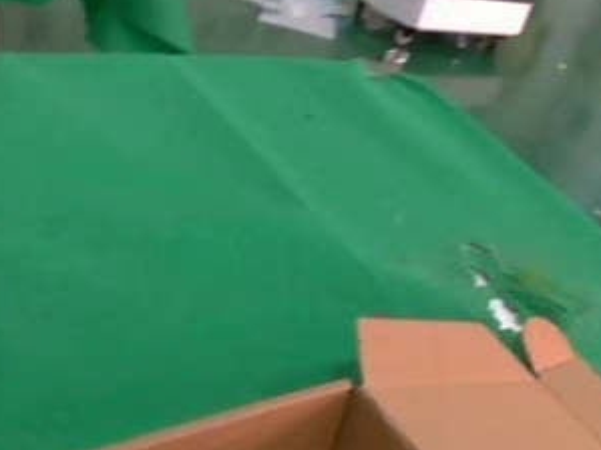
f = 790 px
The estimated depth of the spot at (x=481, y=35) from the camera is 331.8 centimeters.
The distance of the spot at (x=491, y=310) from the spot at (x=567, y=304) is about 7.3 centimeters.
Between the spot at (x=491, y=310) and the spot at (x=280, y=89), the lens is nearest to the spot at (x=491, y=310).
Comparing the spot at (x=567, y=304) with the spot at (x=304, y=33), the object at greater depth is the spot at (x=304, y=33).
